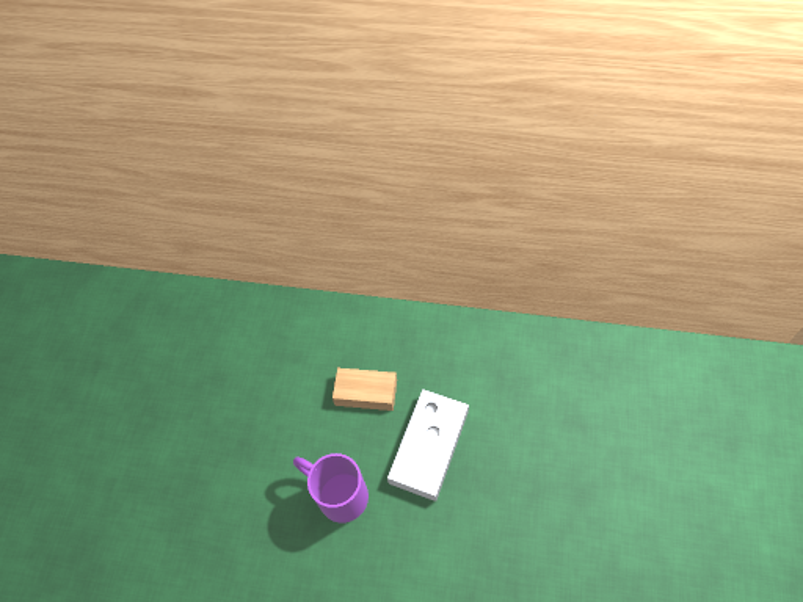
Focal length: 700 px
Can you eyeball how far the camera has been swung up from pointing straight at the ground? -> 30°
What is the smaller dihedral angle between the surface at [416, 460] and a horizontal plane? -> 0°
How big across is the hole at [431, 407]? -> 0.017 metres
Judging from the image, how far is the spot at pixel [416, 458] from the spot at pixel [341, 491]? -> 0.109 metres
